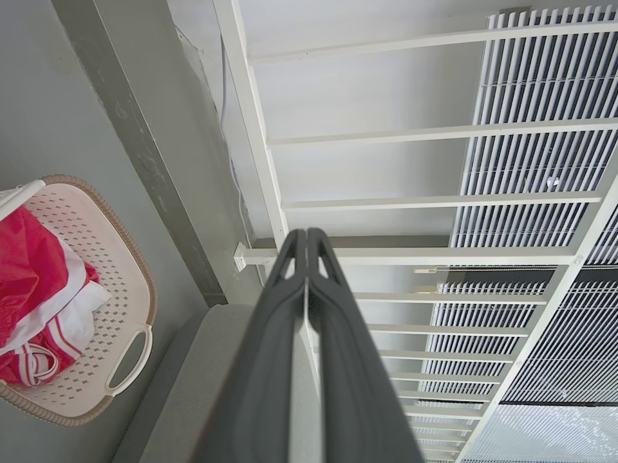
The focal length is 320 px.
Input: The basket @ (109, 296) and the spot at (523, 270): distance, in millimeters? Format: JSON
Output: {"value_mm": 1188}
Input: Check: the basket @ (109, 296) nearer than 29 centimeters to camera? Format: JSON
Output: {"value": false}
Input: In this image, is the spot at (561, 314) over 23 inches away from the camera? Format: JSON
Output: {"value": true}
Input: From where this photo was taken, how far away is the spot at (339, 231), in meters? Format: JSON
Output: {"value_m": 1.226}
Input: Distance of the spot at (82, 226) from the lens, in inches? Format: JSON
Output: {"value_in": 17.0}
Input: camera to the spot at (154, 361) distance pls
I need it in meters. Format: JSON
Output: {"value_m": 0.702}
